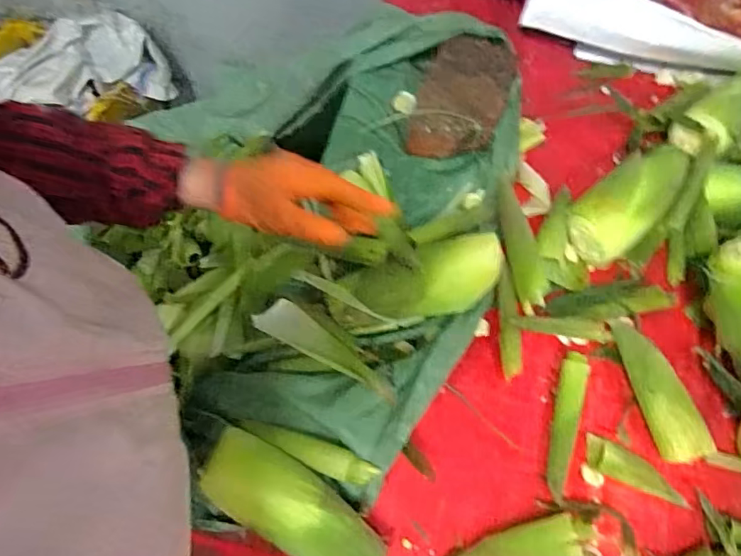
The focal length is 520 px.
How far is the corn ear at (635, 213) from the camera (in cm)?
63.6
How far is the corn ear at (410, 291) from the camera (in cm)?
58.3
